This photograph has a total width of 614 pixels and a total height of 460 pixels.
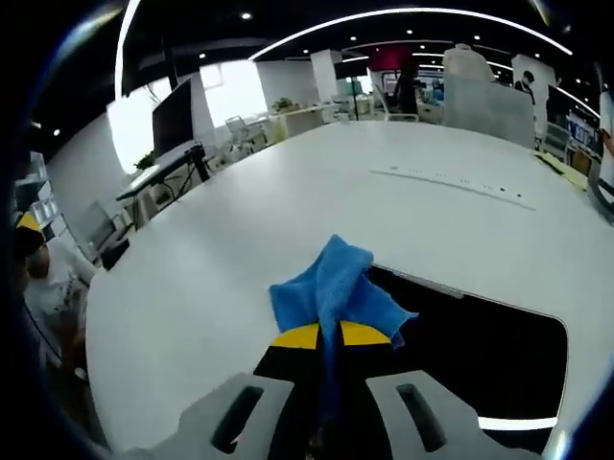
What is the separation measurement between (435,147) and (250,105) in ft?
16.956

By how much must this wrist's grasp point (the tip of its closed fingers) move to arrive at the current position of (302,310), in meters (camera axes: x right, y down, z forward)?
(-0.023, -0.006, 0.000)

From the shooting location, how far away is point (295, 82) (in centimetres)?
468.3

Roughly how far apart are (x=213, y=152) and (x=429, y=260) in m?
4.518

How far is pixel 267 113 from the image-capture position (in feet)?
14.659

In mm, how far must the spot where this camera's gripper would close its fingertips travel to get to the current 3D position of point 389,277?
54

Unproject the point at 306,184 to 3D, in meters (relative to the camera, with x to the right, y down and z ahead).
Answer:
(-0.023, -0.086, 0.331)

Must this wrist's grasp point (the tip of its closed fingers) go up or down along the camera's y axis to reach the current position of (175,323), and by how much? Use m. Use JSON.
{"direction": "down", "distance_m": 0.033}

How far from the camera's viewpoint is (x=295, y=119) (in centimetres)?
320.4

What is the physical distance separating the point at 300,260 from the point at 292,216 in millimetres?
84

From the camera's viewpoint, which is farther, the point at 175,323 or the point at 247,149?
the point at 247,149

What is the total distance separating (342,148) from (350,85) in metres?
3.476

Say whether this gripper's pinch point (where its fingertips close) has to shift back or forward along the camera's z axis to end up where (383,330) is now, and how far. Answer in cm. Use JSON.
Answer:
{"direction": "back", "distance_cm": 1.8}

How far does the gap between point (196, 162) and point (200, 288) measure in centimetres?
64.1

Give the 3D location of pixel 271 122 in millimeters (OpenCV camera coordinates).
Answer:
(-939, -2201, 3401)

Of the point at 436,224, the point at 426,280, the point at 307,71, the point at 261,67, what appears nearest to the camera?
the point at 426,280

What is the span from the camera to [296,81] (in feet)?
15.405

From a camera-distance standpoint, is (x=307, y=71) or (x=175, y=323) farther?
(x=307, y=71)

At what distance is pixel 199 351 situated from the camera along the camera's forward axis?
0.127m

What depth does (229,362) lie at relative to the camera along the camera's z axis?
4.68 inches

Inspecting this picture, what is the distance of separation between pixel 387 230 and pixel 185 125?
0.642 meters

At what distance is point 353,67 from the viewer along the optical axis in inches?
100.14

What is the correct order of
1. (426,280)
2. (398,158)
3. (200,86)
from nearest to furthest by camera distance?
1. (426,280)
2. (398,158)
3. (200,86)

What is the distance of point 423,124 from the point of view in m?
0.686

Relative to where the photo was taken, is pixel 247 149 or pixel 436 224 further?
pixel 247 149

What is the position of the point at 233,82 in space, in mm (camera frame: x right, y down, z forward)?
(-2096, -3693, 3508)

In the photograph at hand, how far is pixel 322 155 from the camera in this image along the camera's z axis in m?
0.454
